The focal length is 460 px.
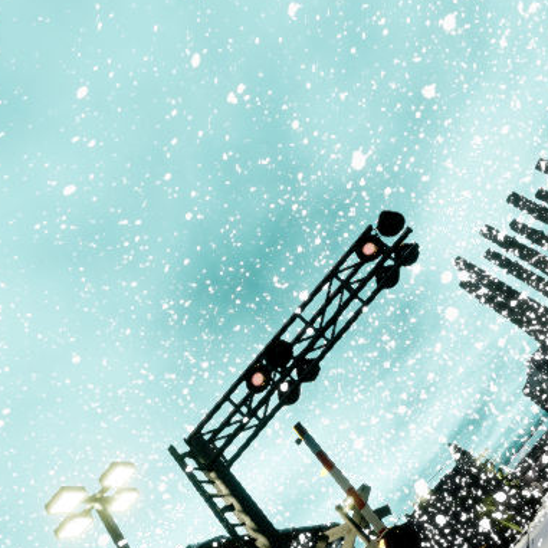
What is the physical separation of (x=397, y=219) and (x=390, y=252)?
0.80 meters

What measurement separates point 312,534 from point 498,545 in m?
32.0

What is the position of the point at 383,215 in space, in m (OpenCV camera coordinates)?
(2.69, -1.37, 11.09)

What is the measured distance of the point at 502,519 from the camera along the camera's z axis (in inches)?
2153

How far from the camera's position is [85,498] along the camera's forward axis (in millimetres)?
12176

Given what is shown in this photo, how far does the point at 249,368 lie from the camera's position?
11.0 meters

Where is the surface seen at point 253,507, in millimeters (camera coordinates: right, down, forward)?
(-451, 5512, 10407)

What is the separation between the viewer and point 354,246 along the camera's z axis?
11.8 metres

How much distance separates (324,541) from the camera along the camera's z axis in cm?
987

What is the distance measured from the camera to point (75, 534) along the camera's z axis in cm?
1254

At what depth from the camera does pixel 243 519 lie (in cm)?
1089

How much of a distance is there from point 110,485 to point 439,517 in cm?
867

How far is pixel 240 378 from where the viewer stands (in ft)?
38.4

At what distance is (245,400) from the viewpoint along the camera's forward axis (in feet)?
40.4

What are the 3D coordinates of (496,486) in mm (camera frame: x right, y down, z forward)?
(32435, 30961, 59394)

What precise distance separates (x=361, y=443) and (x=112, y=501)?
881 centimetres
